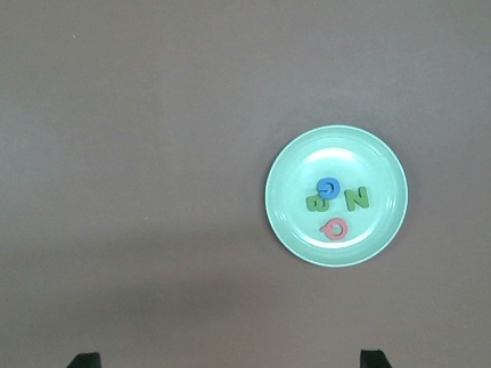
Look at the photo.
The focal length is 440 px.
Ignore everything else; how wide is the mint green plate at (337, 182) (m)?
About 0.197 m.
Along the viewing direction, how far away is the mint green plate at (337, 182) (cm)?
About 63.1 cm.
